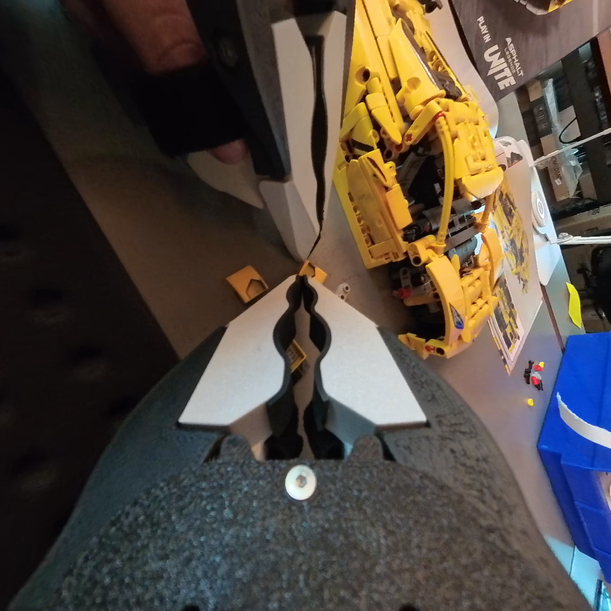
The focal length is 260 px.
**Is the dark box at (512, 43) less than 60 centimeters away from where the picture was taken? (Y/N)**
Y

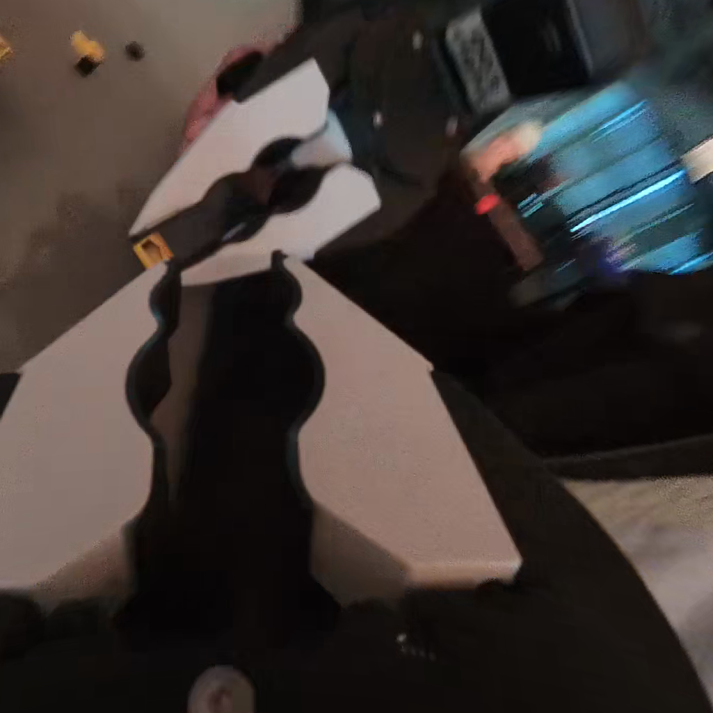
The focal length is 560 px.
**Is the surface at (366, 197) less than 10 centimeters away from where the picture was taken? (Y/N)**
N

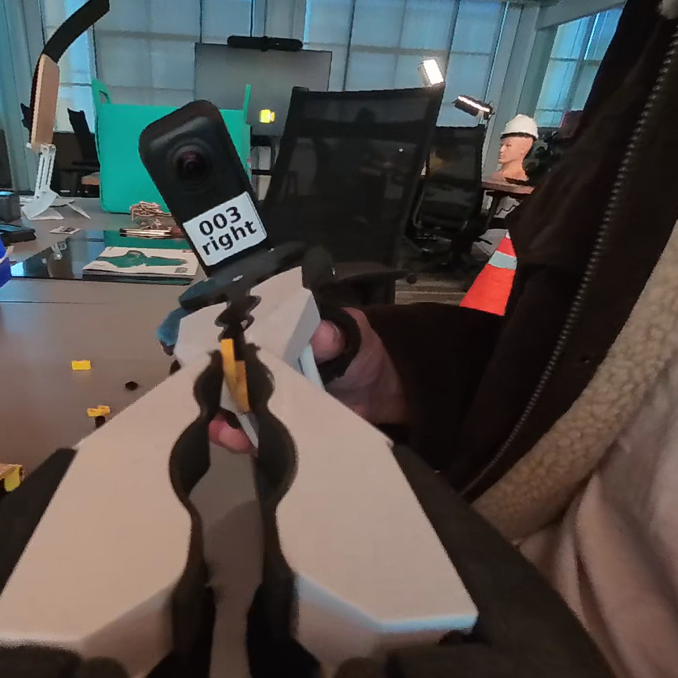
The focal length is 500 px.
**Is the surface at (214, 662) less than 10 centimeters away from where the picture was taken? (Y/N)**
N

